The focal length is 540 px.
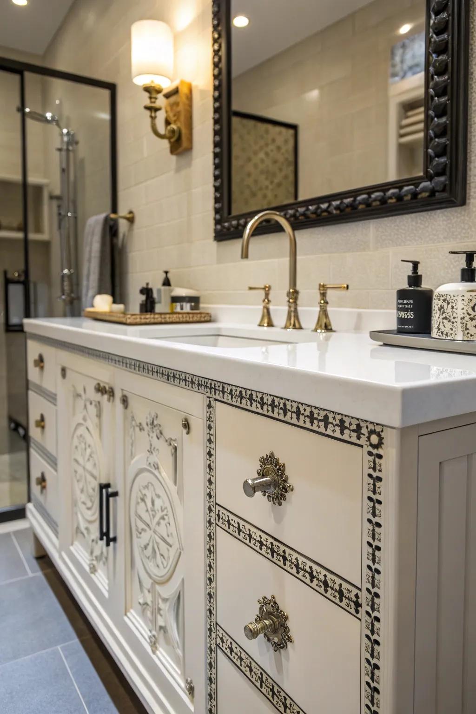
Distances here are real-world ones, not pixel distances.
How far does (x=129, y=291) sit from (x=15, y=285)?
0.49 metres

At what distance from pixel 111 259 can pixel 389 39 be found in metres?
1.63

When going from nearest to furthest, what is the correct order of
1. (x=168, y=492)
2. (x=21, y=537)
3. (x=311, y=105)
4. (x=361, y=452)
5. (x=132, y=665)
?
(x=361, y=452) → (x=168, y=492) → (x=132, y=665) → (x=311, y=105) → (x=21, y=537)

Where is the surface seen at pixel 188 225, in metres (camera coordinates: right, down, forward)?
(-0.18, -0.48, 1.97)

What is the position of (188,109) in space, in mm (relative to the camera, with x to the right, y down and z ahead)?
(-176, -874, 1907)

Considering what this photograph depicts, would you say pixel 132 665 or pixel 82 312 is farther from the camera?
pixel 82 312

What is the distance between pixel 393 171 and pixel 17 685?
1.49 meters

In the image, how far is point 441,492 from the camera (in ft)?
1.85

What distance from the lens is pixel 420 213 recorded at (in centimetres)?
111

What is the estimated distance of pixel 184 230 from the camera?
2.00 m

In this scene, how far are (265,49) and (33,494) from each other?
5.40 feet

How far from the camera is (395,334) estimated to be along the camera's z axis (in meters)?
0.94

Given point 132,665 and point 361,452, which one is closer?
point 361,452

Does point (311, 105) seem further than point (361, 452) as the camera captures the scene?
Yes

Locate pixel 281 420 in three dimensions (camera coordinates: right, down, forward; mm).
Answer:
(54, 78, 667)

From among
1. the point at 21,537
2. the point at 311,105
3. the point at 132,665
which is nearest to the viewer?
the point at 132,665

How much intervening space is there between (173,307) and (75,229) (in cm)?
95

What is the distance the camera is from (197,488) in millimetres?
874

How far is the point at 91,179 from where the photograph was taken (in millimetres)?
2520

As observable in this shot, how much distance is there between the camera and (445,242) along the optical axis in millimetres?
1067

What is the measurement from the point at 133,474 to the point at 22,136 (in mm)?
1776

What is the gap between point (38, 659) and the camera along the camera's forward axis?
4.66 ft

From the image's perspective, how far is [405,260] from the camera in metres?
1.05
